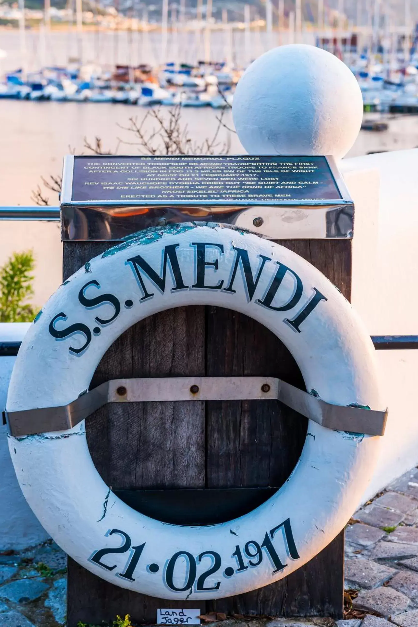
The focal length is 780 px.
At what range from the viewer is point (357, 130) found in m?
2.40

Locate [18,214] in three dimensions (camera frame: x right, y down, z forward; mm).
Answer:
(-573, -297, 2331)

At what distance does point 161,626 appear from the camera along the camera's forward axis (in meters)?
2.10

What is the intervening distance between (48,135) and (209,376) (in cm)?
3615

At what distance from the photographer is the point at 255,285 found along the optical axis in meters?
1.84

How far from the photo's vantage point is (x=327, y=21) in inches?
2999

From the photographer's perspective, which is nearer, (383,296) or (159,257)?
(159,257)

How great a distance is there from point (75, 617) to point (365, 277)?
137cm

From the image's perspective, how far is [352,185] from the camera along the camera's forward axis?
237cm

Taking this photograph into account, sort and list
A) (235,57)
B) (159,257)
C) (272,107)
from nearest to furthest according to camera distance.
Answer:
(159,257) → (272,107) → (235,57)

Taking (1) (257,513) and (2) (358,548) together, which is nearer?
(1) (257,513)

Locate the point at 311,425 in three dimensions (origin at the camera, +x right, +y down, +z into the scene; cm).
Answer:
(26, 28, 197)

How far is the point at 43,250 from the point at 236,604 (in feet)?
33.2

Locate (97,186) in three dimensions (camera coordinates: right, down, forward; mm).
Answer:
(-288, -326, 1995)

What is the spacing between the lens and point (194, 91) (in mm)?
55949

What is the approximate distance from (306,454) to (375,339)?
0.41m

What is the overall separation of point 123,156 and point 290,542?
114 cm

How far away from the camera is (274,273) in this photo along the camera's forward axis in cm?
185

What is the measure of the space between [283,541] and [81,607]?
0.59 metres

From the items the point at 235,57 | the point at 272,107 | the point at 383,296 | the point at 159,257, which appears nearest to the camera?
the point at 159,257

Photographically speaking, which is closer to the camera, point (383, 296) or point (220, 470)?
point (220, 470)

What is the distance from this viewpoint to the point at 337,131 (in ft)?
7.57

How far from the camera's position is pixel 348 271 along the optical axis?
2.05 meters
